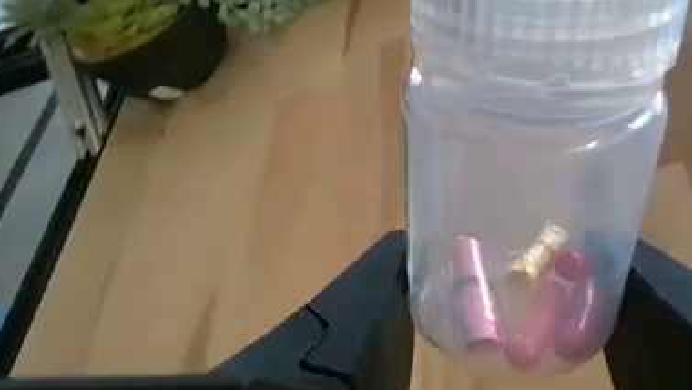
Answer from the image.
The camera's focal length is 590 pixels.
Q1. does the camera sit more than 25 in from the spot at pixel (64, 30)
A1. no

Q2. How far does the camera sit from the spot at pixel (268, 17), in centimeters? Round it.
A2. 42 cm

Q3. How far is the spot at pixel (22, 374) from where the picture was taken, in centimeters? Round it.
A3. 35 cm

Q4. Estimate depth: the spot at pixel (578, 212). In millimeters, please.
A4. 73 mm

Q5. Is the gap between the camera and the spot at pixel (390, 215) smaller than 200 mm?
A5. no

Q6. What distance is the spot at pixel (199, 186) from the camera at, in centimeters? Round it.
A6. 37 cm

